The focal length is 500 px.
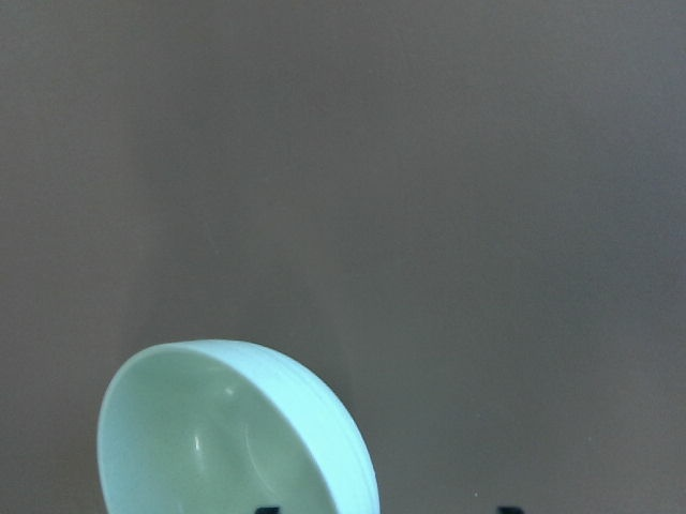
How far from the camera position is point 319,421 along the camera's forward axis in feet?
0.66

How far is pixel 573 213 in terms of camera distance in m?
0.21

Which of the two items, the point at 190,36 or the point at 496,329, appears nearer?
the point at 496,329

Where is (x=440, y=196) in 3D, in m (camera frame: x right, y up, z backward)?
(0.044, 0.027, -0.227)

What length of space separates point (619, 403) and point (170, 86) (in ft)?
0.86

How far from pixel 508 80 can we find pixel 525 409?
0.478 feet

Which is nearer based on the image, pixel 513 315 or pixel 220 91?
pixel 513 315

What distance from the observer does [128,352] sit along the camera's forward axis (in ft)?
0.88

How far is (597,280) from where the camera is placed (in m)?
0.21

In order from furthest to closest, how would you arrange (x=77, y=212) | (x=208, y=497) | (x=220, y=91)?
(x=77, y=212)
(x=220, y=91)
(x=208, y=497)

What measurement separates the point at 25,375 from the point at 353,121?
23.5 cm

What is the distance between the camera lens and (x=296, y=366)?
8.95 inches

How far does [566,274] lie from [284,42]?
6.76 inches

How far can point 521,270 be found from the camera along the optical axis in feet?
0.72

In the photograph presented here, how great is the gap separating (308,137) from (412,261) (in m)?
0.08

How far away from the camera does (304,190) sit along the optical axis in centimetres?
24.2

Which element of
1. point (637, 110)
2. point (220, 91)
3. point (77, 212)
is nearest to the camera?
point (637, 110)

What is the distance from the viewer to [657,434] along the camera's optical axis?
0.676 feet

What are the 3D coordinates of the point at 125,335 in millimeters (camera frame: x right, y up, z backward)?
(-118, -43, -268)

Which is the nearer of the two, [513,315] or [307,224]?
[513,315]

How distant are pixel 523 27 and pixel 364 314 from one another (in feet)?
0.48

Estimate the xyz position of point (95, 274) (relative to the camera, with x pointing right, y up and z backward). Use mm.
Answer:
(-136, -11, -272)

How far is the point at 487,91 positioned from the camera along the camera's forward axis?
221 mm
